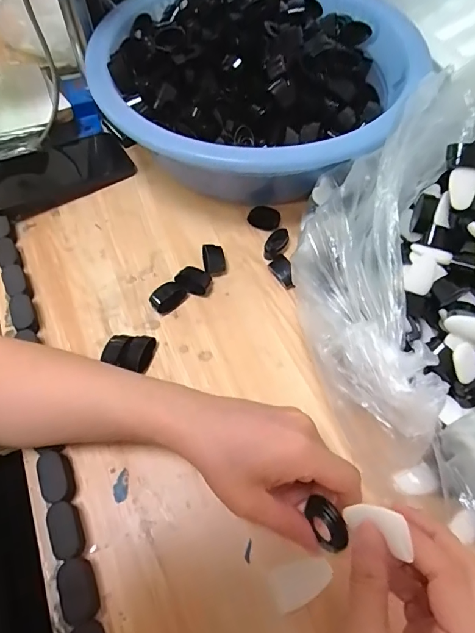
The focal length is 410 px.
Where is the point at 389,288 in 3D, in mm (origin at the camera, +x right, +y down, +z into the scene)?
(100, -19, 271)

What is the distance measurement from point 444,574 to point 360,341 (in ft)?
0.397

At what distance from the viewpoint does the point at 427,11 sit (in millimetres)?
474

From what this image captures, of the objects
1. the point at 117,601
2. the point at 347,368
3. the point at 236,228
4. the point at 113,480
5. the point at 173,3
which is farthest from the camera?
the point at 173,3

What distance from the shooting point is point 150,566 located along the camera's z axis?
294 millimetres

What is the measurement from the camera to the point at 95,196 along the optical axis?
1.542ft

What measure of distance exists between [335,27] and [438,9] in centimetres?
11.5

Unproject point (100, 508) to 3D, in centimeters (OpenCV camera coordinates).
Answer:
(-10.2, 14.4, 30.9)

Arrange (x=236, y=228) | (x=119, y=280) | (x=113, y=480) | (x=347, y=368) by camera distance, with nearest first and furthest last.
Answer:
(x=347, y=368) → (x=113, y=480) → (x=119, y=280) → (x=236, y=228)

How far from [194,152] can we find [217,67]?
212mm

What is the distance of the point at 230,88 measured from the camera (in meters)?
0.466

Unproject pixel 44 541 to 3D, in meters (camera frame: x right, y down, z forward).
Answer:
(-0.137, 0.160, 0.293)

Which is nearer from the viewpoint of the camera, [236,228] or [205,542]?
[205,542]

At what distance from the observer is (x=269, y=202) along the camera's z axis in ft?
1.489

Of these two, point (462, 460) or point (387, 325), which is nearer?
point (387, 325)

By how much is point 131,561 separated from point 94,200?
0.363 meters

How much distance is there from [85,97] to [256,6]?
0.779 feet

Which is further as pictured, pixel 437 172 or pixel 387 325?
pixel 437 172

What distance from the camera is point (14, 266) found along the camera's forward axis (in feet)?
1.278

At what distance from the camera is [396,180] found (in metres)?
0.296

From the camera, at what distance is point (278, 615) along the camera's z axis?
0.279 m

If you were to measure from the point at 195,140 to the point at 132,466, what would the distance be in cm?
27.2

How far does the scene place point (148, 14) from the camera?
0.484 metres
